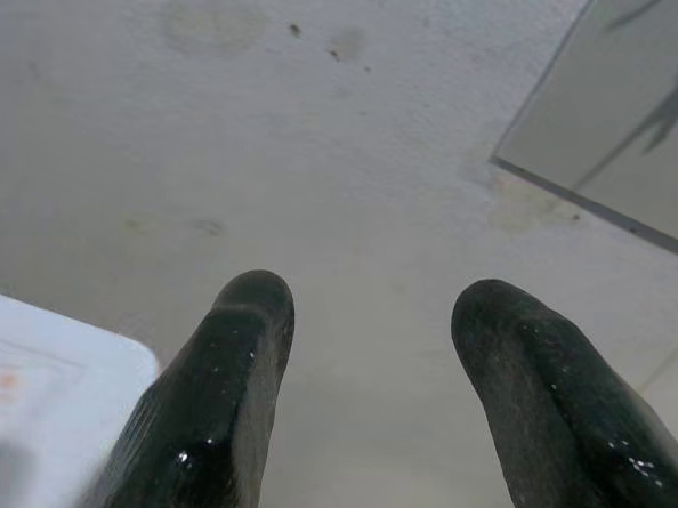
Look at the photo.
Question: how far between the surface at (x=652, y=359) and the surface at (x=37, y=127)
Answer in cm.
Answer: Around 60.1 centimetres, point to point.

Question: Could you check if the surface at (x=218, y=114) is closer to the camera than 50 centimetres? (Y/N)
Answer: Y

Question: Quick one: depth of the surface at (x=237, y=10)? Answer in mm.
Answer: Looks like 324 millimetres.

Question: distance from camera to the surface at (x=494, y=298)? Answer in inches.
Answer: I'd estimate 3.6 inches.

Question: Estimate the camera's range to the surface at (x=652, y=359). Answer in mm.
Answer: Close to 453 millimetres.

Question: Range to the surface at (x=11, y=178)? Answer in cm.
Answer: It's about 40.6 centimetres away.

